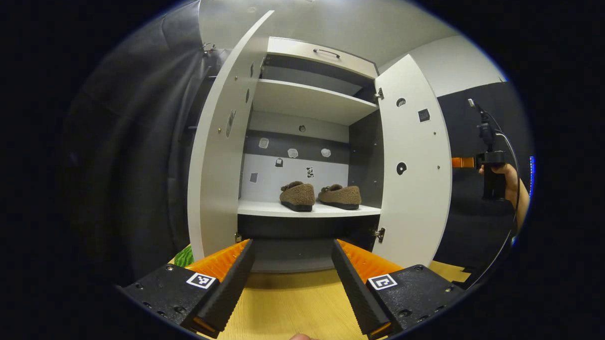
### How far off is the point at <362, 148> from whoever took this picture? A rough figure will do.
64 cm

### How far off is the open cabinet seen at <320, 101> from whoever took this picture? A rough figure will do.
55 cm

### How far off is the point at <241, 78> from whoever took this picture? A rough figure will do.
21 cm

